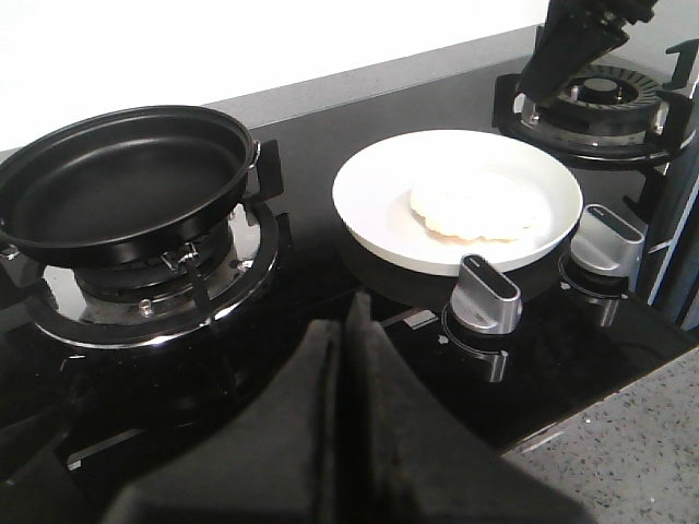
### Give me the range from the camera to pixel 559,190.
Approx. 40.6 cm

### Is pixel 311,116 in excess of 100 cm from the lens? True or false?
False

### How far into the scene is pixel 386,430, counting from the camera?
Approx. 7.6 cm

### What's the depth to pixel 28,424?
Approx. 29.4 cm

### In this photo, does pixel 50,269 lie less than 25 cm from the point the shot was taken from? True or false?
False

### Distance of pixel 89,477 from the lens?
Approx. 26.8 cm

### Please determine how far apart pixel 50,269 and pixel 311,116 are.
Approx. 30.7 cm

